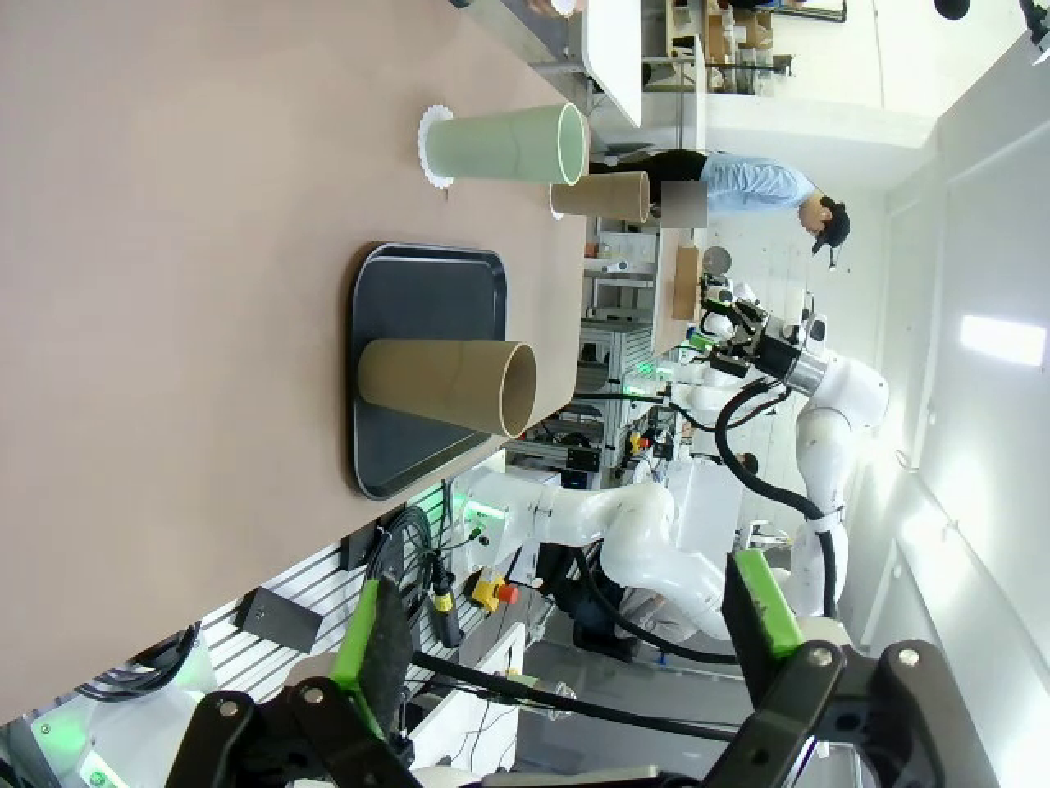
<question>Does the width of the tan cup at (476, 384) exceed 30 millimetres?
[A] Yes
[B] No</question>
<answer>A</answer>
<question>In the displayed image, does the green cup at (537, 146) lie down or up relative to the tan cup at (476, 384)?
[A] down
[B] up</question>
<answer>B</answer>
